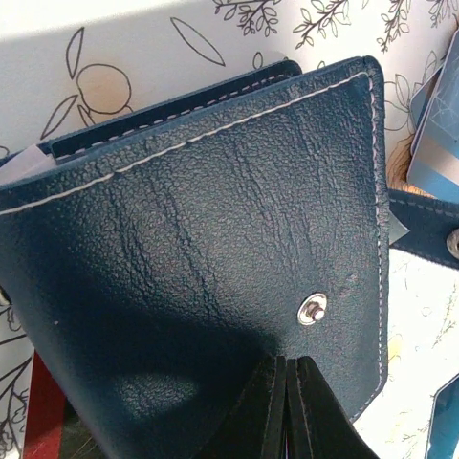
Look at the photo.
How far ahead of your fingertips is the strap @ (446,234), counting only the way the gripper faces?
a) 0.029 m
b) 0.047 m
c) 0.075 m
a
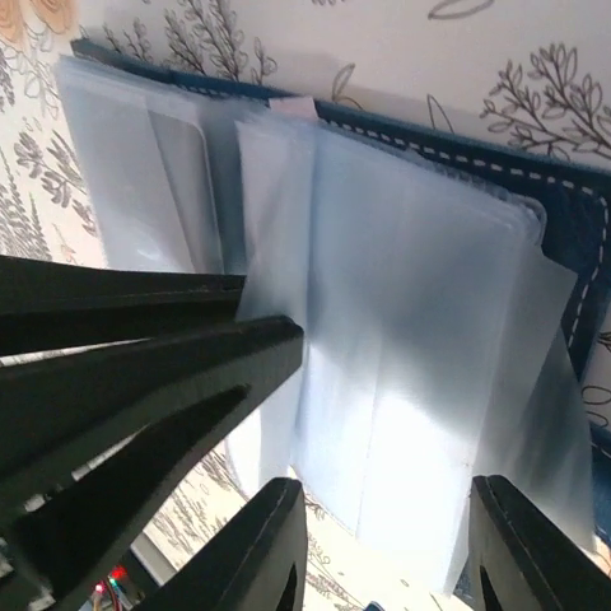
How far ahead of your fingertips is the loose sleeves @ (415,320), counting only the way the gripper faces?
0.018 m
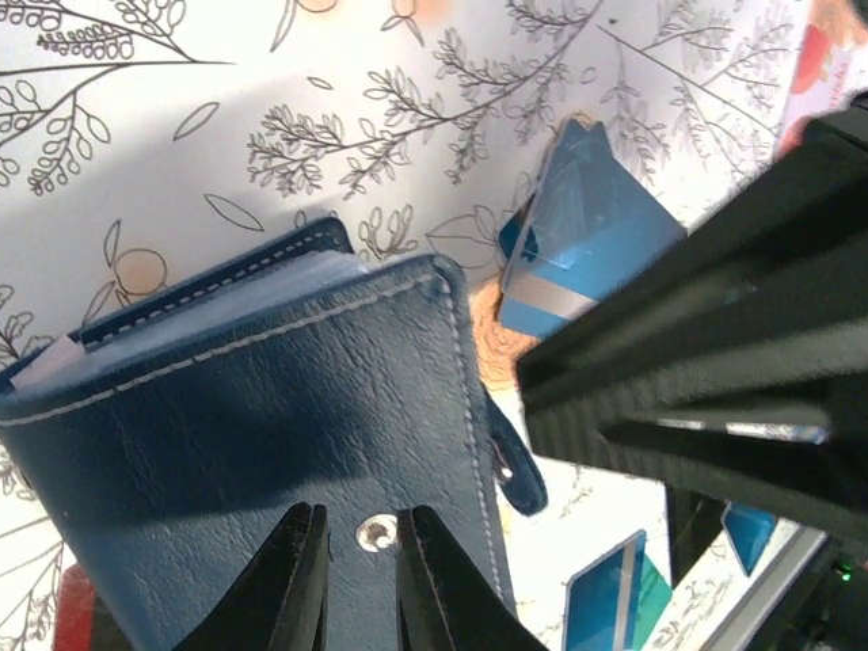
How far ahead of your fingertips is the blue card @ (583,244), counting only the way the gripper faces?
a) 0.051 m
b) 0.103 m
b
